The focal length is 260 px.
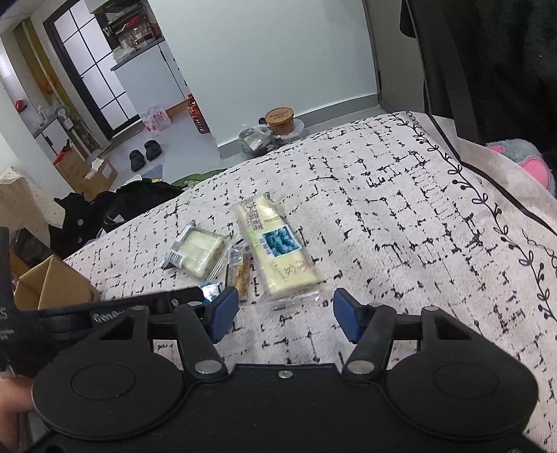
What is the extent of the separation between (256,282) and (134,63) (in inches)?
97.96

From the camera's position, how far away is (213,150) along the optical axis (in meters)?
1.438

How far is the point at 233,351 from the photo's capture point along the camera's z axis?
21.1 centimetres

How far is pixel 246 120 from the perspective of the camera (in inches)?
49.94

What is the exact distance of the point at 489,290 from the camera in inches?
6.11

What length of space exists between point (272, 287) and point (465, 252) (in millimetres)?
171

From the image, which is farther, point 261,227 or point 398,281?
point 261,227

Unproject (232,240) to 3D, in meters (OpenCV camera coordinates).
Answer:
(-0.059, 0.012, 0.287)

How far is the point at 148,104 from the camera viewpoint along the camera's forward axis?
2.021 m

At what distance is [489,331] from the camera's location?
140mm

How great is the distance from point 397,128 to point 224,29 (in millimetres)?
1055

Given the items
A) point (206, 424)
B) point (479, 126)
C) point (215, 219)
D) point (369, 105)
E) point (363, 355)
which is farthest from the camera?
point (369, 105)

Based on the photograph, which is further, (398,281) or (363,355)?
(398,281)

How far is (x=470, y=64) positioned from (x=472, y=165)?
11.9 centimetres

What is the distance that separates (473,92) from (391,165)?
136 millimetres

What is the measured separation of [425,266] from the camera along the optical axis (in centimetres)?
19.6

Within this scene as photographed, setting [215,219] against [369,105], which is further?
[369,105]

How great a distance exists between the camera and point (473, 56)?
0.569 feet

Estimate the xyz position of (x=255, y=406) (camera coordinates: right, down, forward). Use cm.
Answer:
(-0.6, 3.6, 4.4)

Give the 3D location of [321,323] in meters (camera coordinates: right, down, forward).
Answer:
(0.029, 0.077, 0.203)

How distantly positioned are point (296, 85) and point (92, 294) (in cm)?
124.1

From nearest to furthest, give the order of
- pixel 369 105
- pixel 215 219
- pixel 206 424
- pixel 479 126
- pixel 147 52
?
pixel 206 424 → pixel 479 126 → pixel 215 219 → pixel 369 105 → pixel 147 52

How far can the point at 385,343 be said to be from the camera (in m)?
0.066
